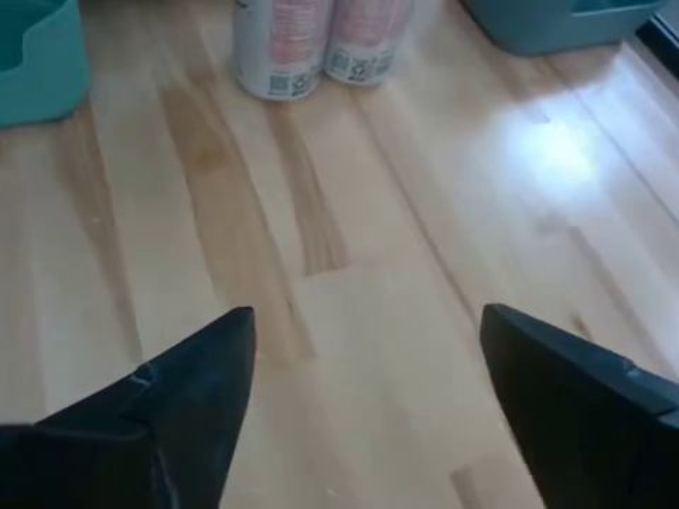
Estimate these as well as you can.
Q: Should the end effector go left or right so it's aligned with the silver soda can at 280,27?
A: left
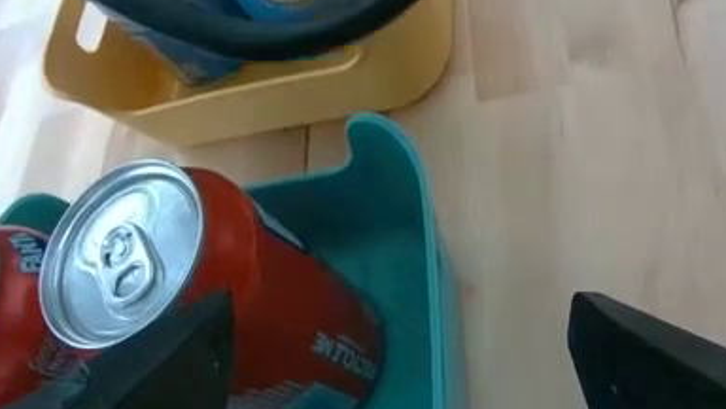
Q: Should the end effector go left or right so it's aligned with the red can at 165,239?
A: left
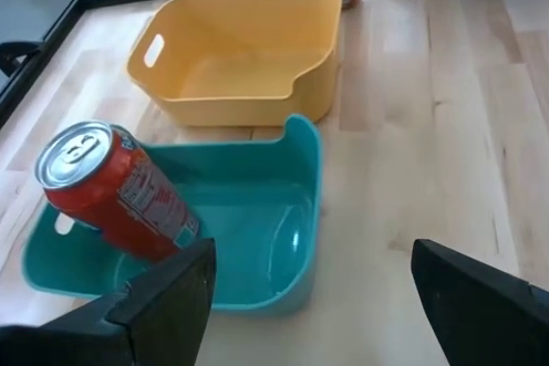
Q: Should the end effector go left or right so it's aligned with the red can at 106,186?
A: left
